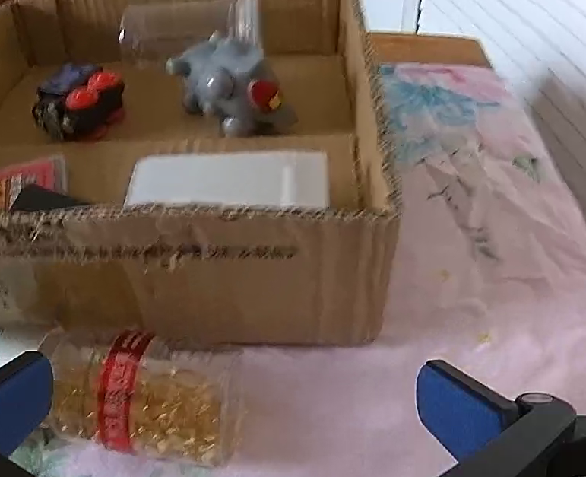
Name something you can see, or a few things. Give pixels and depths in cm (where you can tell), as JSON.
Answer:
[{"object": "cardboard box", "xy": [119, 275], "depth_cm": 20.1}, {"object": "grey toy animal", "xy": [229, 81], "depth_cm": 28.4}, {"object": "pink sheet", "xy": [521, 317], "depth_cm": 24.3}, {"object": "white tub", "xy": [229, 182], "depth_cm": 22.8}, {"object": "dark toy car", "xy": [79, 102], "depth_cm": 30.0}, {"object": "clear jar", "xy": [142, 406]}]

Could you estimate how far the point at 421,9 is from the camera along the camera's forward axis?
2.497 ft

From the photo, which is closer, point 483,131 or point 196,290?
point 196,290

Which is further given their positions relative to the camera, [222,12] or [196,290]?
[222,12]

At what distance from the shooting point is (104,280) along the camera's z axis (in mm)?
203

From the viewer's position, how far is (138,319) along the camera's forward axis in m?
0.22

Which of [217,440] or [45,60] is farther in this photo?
[45,60]

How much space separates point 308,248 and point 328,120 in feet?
0.51

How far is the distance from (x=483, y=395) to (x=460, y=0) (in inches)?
25.40

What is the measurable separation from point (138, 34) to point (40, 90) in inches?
2.94

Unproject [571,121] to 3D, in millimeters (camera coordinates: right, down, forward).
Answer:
(258, -105, 470)

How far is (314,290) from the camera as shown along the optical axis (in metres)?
0.21

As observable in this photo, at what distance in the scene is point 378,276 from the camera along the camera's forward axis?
7.94 inches

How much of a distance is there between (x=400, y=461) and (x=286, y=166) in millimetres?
126

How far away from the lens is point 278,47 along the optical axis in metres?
0.39

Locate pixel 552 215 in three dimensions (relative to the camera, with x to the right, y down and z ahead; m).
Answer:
(0.145, -0.012, 0.292)

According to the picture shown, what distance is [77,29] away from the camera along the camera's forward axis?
37.5 cm

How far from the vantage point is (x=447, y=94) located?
375mm
